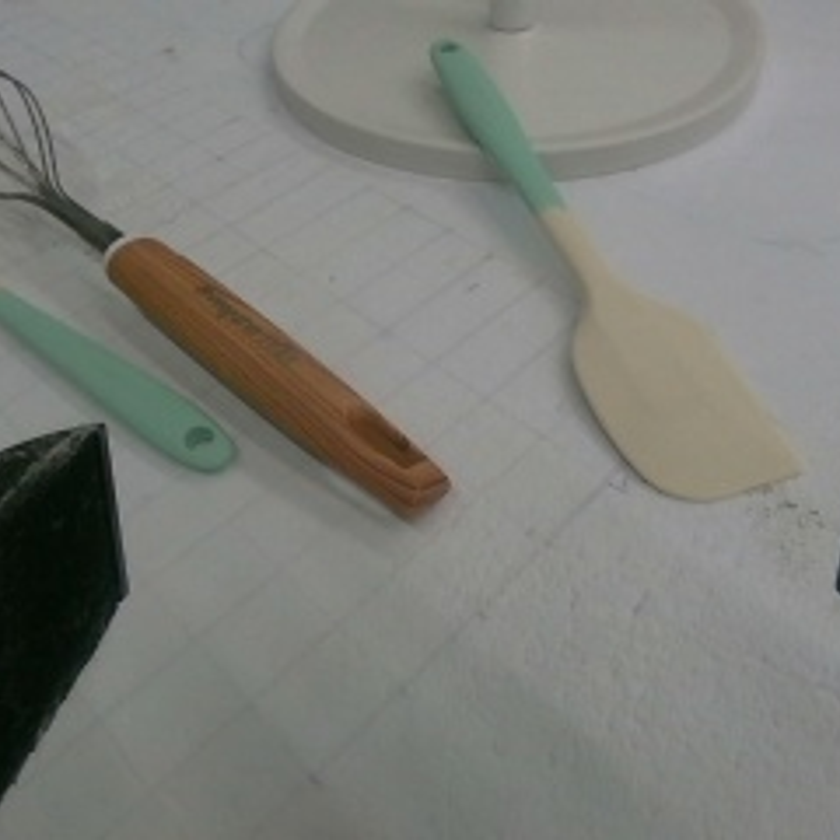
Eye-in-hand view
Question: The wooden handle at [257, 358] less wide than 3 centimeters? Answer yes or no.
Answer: Yes

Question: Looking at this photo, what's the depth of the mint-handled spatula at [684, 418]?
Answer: Close to 19.5 centimeters.

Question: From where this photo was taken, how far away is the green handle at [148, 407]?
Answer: The depth is 20.3 centimeters.

